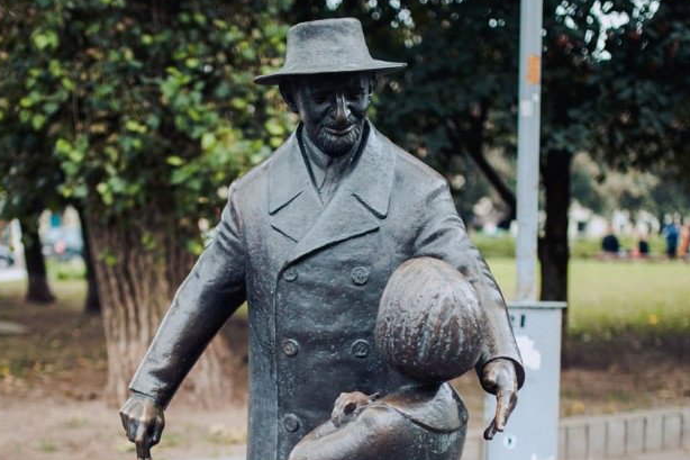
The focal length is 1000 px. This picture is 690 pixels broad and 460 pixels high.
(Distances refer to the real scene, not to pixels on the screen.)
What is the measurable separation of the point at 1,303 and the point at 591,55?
1487cm

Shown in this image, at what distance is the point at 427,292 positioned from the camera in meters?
2.24

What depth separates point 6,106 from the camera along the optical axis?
715 centimetres

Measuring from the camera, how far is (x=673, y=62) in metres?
8.20

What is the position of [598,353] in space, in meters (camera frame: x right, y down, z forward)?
(3.03, 1.48, 12.02)

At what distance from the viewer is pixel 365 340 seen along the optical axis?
2619mm

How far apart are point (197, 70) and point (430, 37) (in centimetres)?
232

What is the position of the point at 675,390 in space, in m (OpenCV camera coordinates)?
(3.14, 1.52, 9.54)

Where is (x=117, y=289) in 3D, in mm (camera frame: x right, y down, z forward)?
(-1838, 481, 8031)

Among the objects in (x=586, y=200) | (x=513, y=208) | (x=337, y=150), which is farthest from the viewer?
(x=586, y=200)

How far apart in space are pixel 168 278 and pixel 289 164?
5.35 m

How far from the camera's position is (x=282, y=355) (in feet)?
8.84

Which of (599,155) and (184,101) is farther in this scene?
(599,155)

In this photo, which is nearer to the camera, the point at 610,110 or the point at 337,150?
the point at 337,150

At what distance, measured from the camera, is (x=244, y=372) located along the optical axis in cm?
982

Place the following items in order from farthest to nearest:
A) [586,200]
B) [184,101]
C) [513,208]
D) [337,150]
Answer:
[586,200] → [513,208] → [184,101] → [337,150]

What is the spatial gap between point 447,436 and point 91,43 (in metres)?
5.72

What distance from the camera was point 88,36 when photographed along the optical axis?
7316 millimetres

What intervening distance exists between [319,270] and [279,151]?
432mm

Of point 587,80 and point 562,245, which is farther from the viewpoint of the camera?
point 562,245

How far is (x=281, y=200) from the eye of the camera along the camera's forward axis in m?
2.73

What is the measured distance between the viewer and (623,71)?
8.19 m

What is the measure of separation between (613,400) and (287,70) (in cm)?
693
